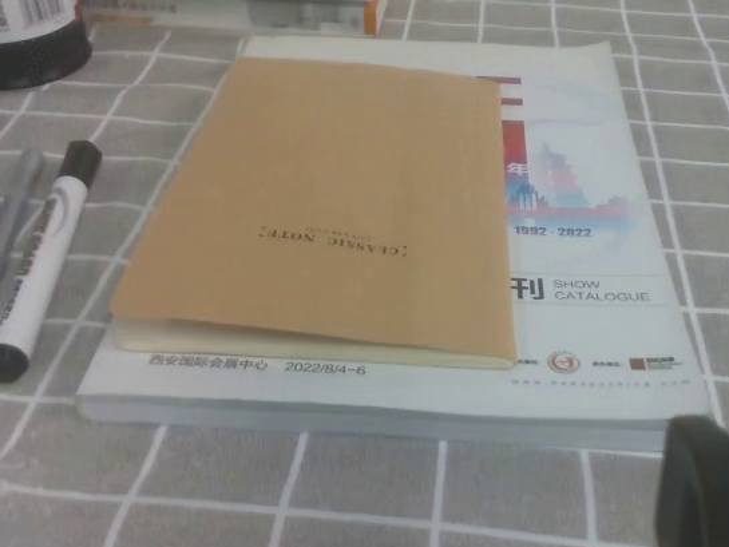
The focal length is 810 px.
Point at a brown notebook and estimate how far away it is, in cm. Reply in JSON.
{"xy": [328, 224], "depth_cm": 33.3}
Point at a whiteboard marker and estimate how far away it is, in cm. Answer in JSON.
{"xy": [34, 284], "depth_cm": 31.3}
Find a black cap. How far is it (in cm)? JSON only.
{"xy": [82, 161], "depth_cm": 38.0}
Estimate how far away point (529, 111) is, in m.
0.434
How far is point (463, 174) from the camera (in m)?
0.372
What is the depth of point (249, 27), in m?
0.512
